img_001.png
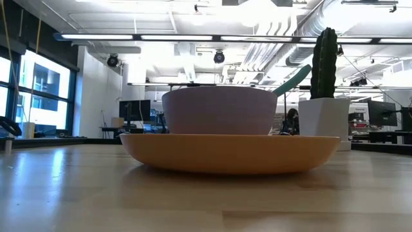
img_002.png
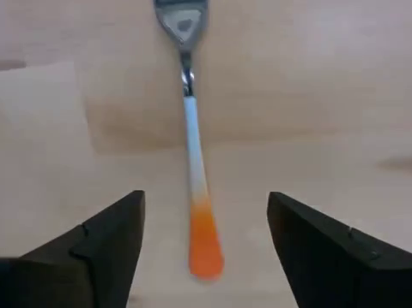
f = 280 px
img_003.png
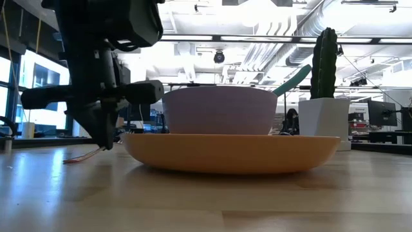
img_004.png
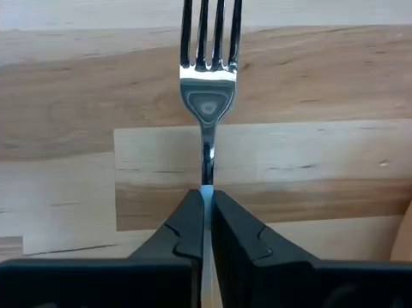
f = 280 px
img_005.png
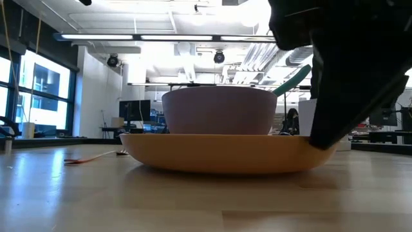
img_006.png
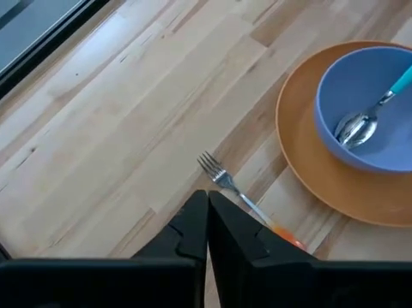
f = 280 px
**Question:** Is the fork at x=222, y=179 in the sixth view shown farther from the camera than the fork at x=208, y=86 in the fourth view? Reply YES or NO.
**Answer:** YES.

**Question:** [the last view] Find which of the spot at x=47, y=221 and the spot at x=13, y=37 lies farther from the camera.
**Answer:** The spot at x=13, y=37.

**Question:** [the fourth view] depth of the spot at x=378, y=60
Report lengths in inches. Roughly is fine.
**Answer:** 5 in.

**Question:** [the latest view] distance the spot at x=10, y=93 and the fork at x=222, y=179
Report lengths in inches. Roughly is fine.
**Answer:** 15 in.

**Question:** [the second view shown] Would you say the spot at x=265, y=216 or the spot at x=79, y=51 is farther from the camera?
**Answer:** The spot at x=265, y=216.

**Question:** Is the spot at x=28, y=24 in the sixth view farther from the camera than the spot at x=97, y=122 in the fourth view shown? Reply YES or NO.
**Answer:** YES.

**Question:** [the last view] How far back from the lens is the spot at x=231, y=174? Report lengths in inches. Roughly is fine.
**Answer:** 15 in.

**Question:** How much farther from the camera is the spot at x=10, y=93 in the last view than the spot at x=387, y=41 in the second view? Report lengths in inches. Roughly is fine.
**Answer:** 12 in.

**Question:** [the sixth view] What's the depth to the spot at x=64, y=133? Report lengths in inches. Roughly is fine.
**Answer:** 16 in.

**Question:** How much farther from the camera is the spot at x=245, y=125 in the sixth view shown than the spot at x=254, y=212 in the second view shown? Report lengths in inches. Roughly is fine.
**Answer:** 10 in.

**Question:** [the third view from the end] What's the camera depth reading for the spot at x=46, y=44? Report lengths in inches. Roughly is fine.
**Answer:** 5 in.

